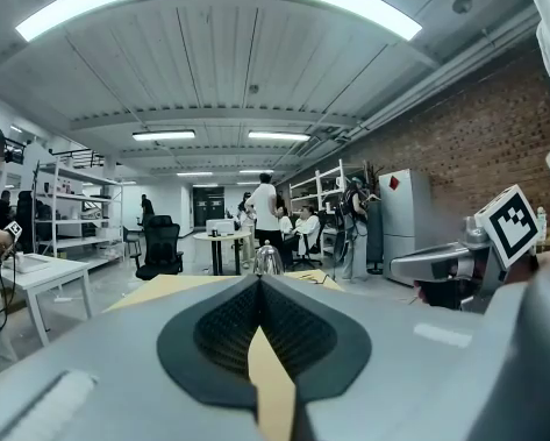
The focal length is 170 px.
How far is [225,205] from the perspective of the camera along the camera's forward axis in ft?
17.373

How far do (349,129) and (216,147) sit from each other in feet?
10.786

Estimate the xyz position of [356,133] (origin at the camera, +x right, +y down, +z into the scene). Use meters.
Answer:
(1.653, -1.672, 3.085)

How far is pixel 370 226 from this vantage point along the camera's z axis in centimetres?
264.7

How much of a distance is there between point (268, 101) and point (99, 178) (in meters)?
3.581

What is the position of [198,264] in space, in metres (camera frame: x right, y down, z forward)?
(-1.576, 0.960, 3.461)

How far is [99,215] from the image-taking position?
266.6 centimetres

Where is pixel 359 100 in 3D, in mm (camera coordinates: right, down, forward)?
(1523, -1996, 2477)

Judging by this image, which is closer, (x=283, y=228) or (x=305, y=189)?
(x=283, y=228)

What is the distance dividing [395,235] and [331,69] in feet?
7.802

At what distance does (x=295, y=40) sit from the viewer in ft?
4.196

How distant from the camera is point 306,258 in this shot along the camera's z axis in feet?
10.867

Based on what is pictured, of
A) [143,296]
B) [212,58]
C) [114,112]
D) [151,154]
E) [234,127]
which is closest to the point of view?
[143,296]

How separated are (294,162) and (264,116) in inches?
106.21

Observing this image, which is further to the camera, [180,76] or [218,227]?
[218,227]

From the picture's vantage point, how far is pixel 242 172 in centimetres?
498.6

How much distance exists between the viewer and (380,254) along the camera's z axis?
2614mm

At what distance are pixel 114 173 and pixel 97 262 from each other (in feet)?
7.961

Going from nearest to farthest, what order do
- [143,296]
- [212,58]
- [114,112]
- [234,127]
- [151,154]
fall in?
[143,296] → [212,58] → [114,112] → [234,127] → [151,154]

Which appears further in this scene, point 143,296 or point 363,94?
point 363,94

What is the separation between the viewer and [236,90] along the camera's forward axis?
6.765ft

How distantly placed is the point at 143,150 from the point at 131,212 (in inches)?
79.25

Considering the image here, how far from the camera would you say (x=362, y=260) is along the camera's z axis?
2.505 metres
